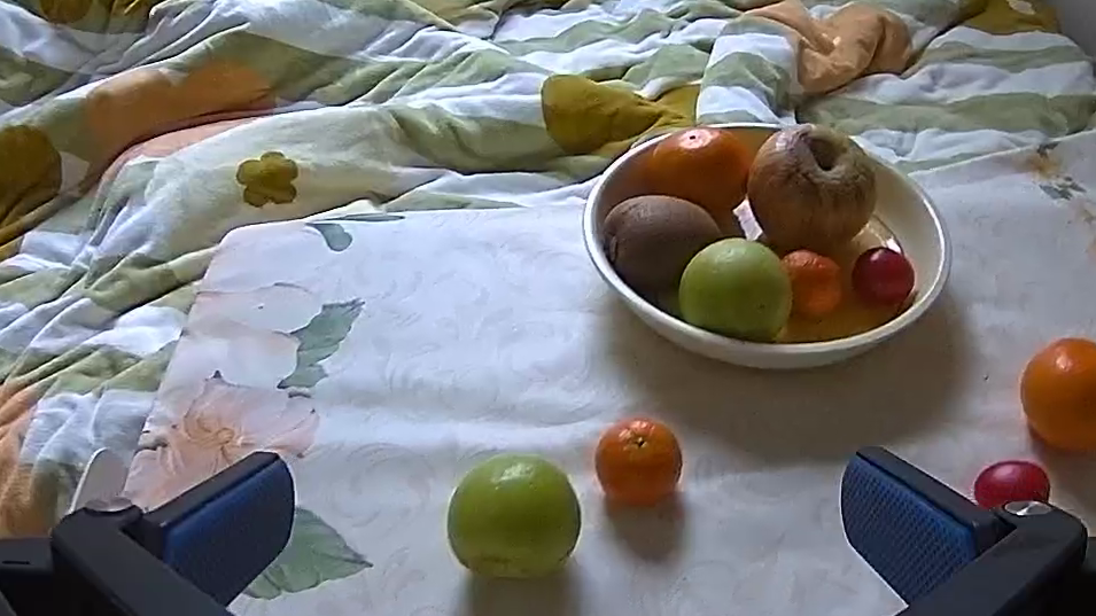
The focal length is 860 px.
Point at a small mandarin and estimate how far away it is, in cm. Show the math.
Position in the image: (638, 458)
Endpoints: (593, 463), (683, 463)
Size in pixels = 683 - 593 = 90 px
Real size ≈ 3.7 cm
Distance from the camera = focal length * real size / size in pixels = 860 * 3.7 / 90 = 35.4 cm
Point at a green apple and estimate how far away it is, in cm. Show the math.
Position in the image: (515, 514)
Endpoints: (447, 516), (581, 516)
Size in pixels = 581 - 447 = 134 px
Real size ≈ 5.0 cm
Distance from the camera = focal length * real size / size in pixels = 860 * 5.0 / 134 = 32.1 cm
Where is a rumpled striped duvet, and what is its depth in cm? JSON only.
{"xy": [222, 108], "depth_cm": 94.5}
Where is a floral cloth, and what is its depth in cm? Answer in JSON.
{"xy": [453, 334], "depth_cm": 43.8}
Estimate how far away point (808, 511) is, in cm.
34.4
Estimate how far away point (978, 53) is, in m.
1.02
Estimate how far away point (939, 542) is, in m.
0.10
